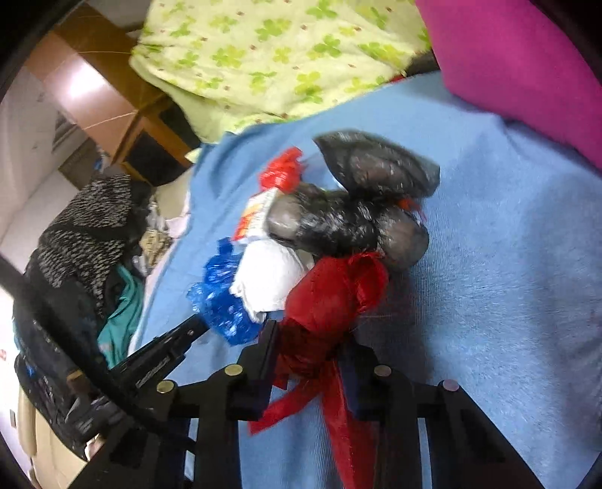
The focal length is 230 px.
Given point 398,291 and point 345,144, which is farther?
point 398,291

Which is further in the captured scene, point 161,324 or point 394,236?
point 161,324

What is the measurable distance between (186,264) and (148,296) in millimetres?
245

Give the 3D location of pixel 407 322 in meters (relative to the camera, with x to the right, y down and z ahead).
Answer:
(0.071, 0.040, 0.145)

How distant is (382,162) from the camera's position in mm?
127

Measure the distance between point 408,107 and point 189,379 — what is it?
0.532 metres

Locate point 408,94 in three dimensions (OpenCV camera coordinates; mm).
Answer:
(202, -333, 327)

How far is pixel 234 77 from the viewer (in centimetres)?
57.6

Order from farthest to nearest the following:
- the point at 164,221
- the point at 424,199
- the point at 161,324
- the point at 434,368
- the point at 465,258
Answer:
the point at 164,221
the point at 161,324
the point at 424,199
the point at 465,258
the point at 434,368

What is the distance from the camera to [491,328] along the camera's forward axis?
109mm

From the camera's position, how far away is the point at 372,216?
14.6 cm

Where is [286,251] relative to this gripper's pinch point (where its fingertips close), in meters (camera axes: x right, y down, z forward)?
(-0.013, -0.045, 0.024)

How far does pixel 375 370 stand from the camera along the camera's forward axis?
0.079m

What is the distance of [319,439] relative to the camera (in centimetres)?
13.0

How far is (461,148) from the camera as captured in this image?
18.4 centimetres

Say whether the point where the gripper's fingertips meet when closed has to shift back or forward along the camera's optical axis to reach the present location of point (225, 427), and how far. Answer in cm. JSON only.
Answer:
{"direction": "back", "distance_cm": 7.8}

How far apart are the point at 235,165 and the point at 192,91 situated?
1.563ft

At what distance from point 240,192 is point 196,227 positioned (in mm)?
161

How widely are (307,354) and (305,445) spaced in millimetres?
92

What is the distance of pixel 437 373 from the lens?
116 millimetres

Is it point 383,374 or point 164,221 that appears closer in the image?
point 383,374

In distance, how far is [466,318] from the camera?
12.2 centimetres

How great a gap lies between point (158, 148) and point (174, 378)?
3.159ft

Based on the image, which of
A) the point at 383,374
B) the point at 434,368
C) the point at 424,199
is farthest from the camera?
the point at 424,199

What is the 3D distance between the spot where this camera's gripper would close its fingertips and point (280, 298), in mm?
27

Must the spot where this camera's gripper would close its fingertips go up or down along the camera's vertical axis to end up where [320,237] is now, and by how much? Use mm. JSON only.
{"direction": "up", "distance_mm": 54}

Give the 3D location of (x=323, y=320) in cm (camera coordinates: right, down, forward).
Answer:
(0.8, 2.5, 10.3)
